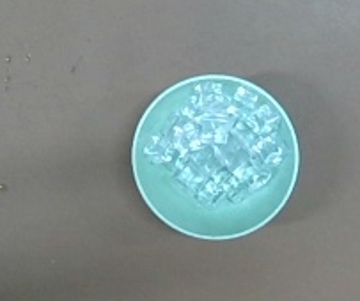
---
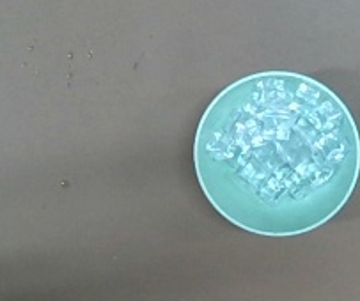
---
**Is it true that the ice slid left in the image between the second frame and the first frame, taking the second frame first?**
Yes

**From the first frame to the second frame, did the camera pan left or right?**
Left

